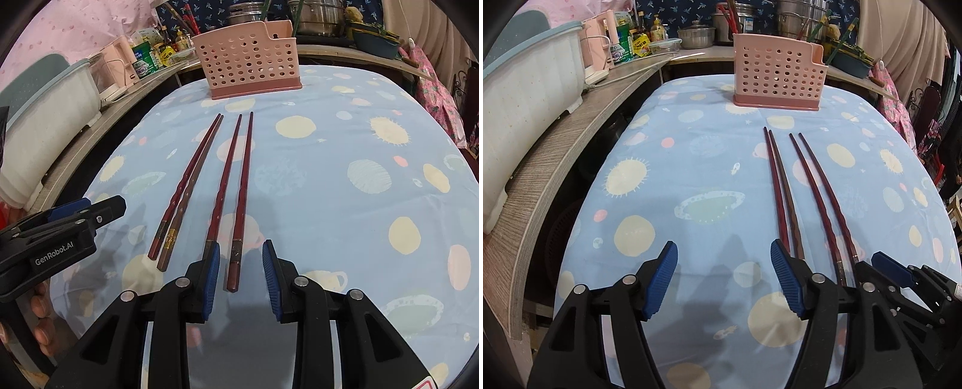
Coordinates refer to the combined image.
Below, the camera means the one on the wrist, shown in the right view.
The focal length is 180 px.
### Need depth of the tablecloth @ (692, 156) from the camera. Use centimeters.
That's 24.0 cm.

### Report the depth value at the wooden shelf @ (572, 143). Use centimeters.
It's 17.5 cm away.

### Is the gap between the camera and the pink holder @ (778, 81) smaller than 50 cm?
yes

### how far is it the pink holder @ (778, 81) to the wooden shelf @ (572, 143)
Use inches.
About 13.7 in.

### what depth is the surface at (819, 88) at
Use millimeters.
Estimated at 292 mm.

